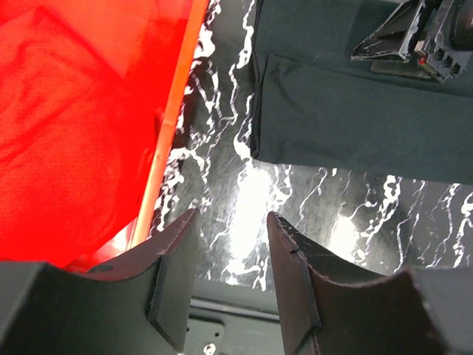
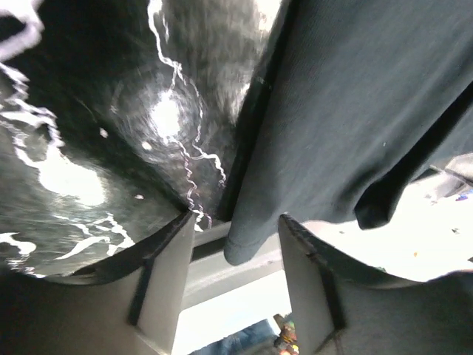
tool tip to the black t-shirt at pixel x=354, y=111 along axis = 0.025 m
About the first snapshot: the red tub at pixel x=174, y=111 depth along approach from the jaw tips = 0.151 m
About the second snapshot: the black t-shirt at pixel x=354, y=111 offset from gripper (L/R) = right: 0.054 m
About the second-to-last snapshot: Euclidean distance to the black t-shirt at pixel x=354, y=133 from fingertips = 0.300 m
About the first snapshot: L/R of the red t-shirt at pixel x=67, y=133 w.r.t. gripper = left
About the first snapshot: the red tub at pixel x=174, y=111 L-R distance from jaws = left: 0.061 m
